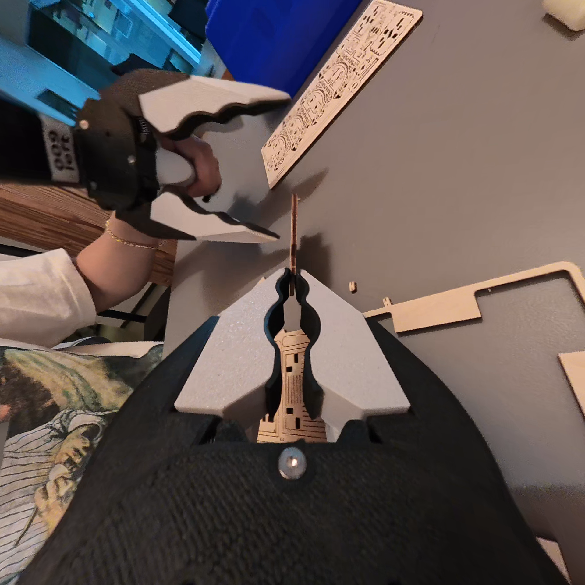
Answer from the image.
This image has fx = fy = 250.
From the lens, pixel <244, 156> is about 35.2 cm away.
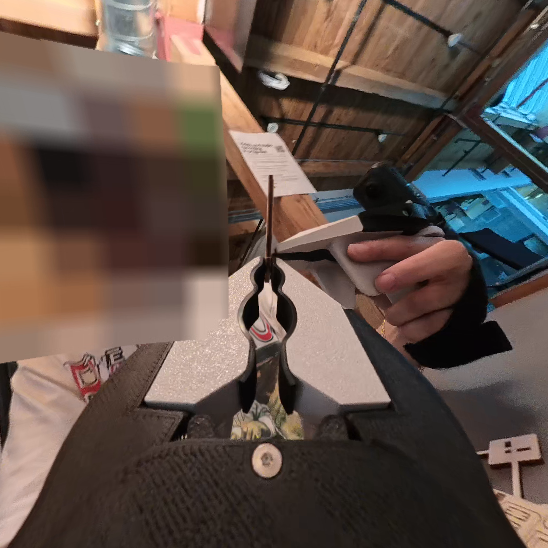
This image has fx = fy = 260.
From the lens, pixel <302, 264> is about 20.5 cm away.
